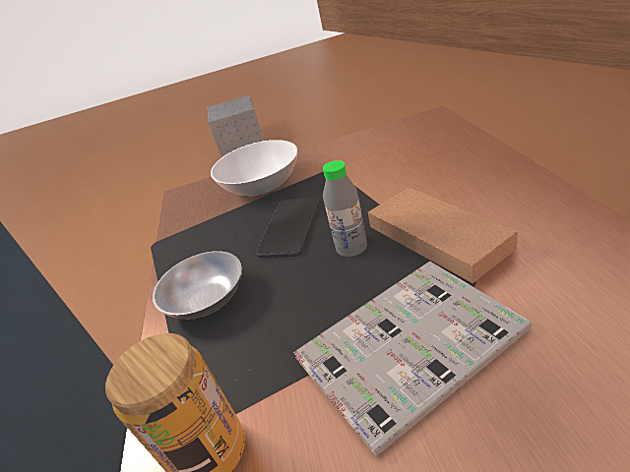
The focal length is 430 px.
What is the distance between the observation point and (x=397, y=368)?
45.2 centimetres

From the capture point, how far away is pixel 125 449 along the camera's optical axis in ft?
1.507

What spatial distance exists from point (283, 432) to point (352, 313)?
16.0cm

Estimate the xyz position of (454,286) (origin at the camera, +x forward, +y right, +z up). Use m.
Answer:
(0.526, 0.170, -0.062)

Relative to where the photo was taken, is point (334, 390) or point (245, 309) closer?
point (334, 390)

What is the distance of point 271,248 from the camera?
681 millimetres

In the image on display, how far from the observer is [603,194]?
1.588 m

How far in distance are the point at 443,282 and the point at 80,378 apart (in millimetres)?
931

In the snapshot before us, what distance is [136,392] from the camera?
0.335 metres

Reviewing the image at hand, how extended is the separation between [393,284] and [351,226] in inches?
3.93

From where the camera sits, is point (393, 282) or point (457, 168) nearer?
point (393, 282)

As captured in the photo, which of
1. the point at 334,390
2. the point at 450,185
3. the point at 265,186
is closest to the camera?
the point at 334,390

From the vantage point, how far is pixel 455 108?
249.2 cm

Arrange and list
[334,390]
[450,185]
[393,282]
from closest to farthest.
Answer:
[334,390]
[393,282]
[450,185]

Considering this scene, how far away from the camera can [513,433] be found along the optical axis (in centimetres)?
38.5

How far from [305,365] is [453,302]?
0.615 feet

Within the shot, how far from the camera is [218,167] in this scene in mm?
879

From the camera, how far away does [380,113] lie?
8.802ft

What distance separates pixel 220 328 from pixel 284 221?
232mm

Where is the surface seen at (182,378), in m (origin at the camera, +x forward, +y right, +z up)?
(0.340, -0.105, -0.112)

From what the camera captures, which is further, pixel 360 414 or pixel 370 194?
pixel 370 194

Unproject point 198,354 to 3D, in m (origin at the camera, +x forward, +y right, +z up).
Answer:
(0.378, -0.103, -0.104)

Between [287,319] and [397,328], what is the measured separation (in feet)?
0.477
